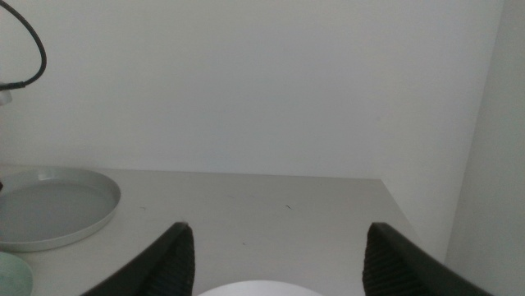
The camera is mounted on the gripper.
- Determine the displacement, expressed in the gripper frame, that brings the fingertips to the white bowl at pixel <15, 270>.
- Left: 0.257 metres, down: 0.174 metres and forward: 0.207 metres.
